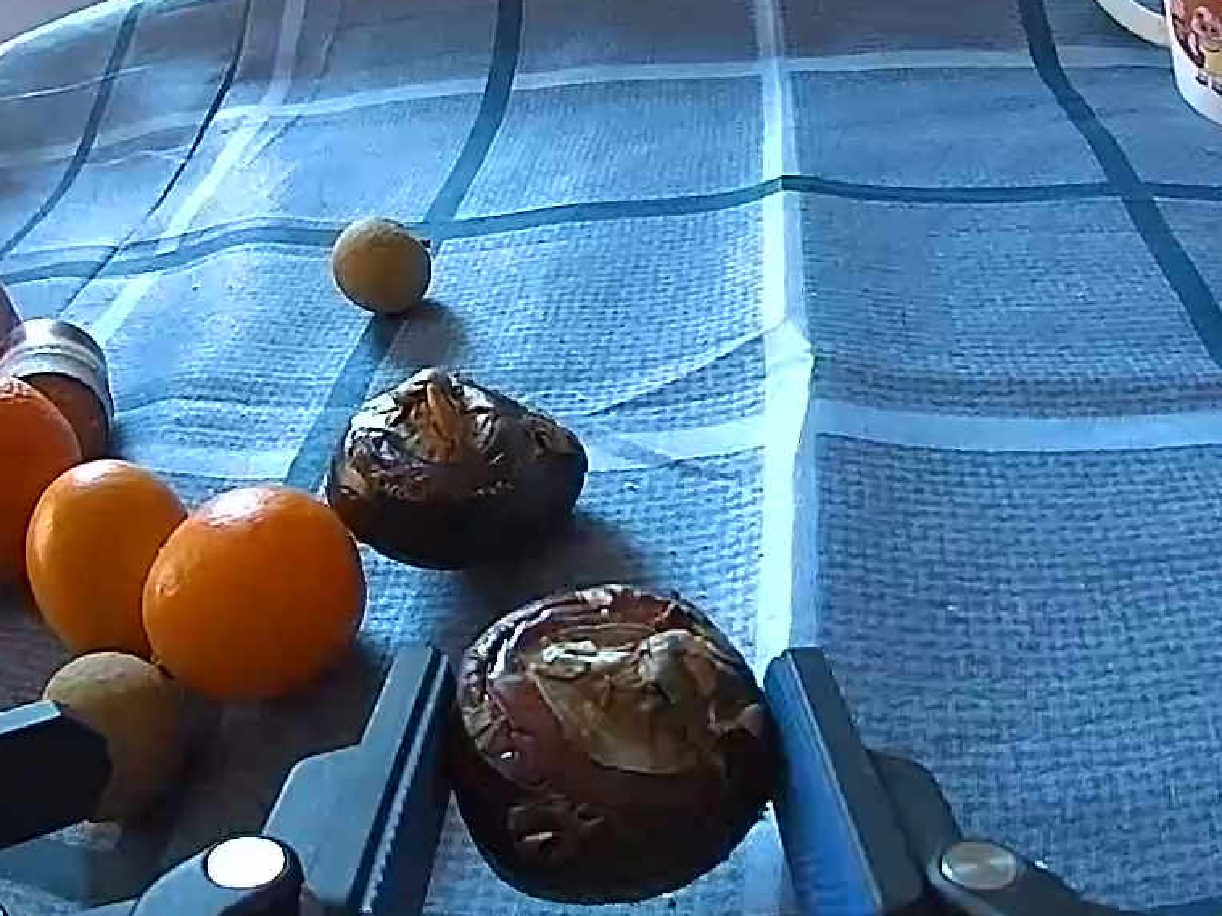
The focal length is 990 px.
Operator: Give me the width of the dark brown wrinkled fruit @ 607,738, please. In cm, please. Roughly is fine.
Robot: About 4 centimetres.
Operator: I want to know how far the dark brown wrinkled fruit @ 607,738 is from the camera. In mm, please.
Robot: About 103 millimetres.
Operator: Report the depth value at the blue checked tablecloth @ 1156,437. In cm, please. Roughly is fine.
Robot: About 18 centimetres.
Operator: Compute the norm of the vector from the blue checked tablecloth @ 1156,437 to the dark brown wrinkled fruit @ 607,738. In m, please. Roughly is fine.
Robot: About 0.14 metres.
